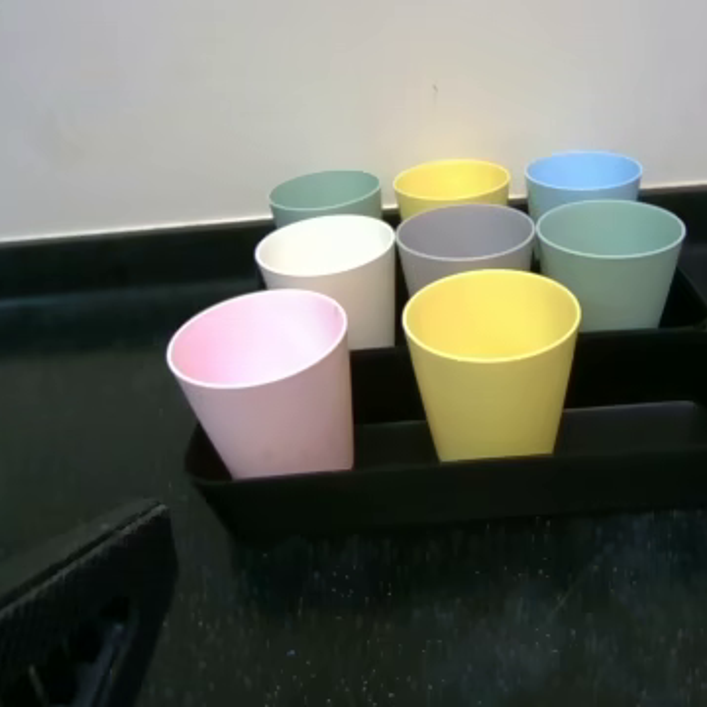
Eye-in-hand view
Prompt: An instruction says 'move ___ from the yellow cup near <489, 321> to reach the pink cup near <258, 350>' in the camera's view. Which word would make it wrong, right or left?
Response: Right

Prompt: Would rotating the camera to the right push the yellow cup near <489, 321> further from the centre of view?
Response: No

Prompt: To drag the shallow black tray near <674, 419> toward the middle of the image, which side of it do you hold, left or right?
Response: Left

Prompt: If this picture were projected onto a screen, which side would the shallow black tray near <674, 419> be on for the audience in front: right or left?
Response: Right

